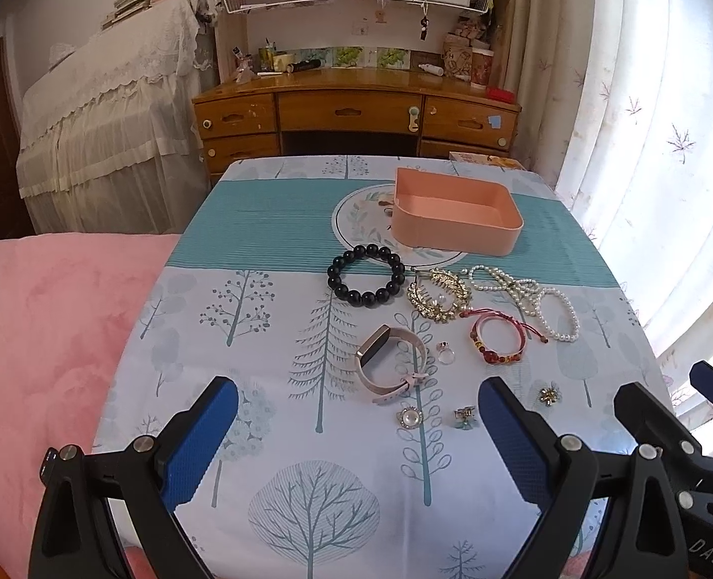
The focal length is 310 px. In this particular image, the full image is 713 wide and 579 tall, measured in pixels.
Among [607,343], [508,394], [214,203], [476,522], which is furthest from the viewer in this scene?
[214,203]

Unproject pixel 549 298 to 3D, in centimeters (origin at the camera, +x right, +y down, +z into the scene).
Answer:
(23.8, 1.1, 32.7)

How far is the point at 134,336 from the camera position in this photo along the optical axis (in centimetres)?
28.7

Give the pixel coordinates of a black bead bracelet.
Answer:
[366, 282]

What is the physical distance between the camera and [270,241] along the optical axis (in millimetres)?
391

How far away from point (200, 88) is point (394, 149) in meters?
0.865

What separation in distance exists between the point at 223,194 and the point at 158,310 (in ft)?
0.830

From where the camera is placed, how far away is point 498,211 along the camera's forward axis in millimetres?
436

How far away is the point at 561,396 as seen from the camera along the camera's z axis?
241 millimetres

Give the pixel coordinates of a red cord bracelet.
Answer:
[499,337]

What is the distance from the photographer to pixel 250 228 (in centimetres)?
41.2

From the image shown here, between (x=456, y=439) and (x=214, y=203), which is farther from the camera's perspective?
(x=214, y=203)

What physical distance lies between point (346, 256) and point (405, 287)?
79mm

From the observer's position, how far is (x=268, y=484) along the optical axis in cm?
20.0

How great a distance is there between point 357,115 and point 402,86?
181 millimetres

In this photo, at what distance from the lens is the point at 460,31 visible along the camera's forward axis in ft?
3.122

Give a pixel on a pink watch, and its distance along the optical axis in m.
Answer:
[390,366], 0.273 m

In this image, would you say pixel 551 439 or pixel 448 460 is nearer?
pixel 551 439

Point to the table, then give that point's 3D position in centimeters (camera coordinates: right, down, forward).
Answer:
(247, 454), at (-8.9, 13.5, 21.6)

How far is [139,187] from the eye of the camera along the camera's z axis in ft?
3.381

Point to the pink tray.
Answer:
(456, 218)

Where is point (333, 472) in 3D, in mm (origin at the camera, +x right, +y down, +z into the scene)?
(-18, 142, 209)
